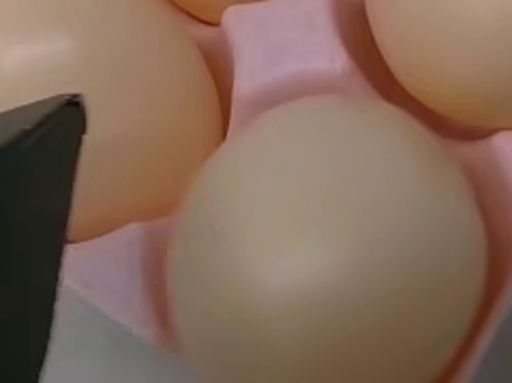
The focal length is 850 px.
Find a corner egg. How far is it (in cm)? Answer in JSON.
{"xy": [324, 259], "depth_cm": 9.2}
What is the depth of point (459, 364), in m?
0.106
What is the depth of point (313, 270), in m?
0.092
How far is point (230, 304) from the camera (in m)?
0.095
